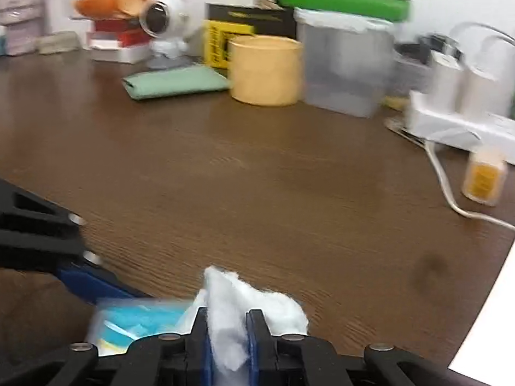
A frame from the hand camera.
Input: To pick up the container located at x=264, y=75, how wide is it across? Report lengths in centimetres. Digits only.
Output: 10.2
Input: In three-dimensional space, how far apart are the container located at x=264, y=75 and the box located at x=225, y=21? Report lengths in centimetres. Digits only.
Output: 20.7
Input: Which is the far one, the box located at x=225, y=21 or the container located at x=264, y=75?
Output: box
